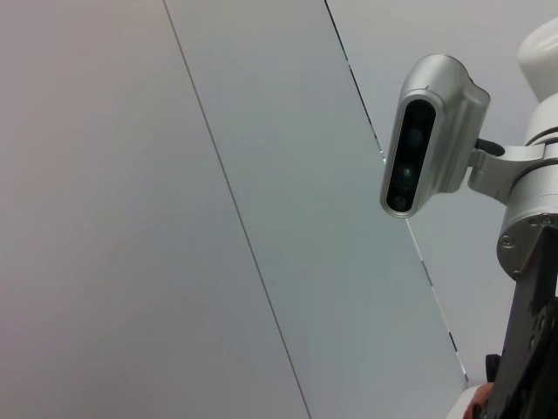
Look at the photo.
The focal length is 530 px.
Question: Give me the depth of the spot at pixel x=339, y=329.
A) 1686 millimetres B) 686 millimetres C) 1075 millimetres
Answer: B) 686 millimetres

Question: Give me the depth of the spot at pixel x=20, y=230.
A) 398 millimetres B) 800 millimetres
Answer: A) 398 millimetres

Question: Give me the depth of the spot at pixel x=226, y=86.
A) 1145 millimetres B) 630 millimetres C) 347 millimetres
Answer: B) 630 millimetres

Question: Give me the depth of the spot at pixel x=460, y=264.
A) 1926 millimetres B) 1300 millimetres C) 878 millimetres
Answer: C) 878 millimetres

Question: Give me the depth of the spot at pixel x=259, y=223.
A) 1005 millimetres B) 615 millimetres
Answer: B) 615 millimetres

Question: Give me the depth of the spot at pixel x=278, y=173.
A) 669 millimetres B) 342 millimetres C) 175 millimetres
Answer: A) 669 millimetres

